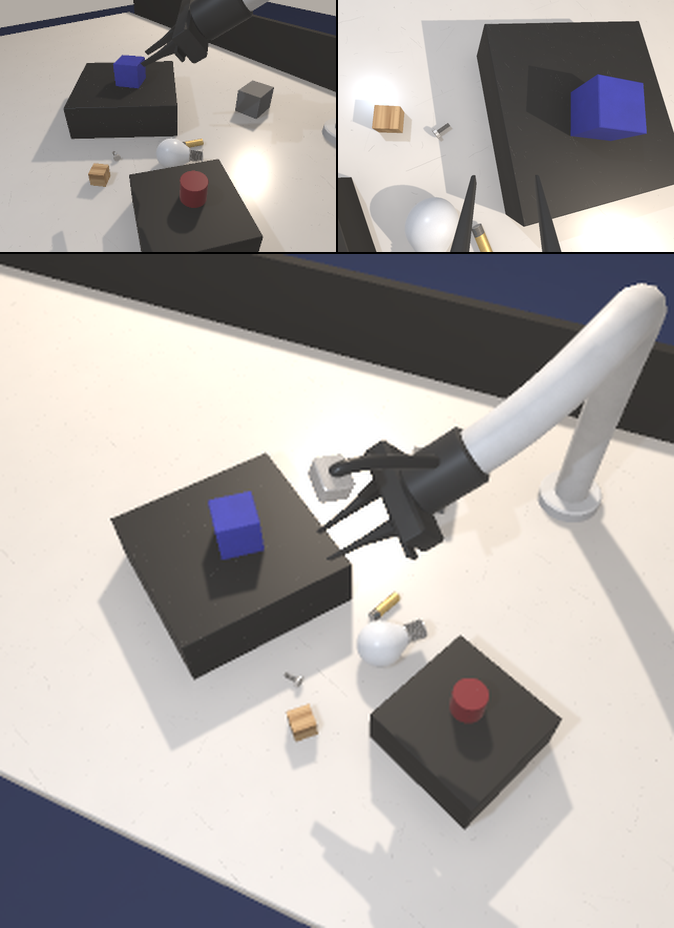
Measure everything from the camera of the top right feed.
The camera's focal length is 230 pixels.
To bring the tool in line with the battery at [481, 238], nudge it left.
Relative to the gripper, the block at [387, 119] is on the left.
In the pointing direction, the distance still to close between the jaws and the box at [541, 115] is 5.4 inches.
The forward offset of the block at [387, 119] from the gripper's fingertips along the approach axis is 5.5 inches.
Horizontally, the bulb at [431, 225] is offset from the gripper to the left.
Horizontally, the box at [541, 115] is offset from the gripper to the right.
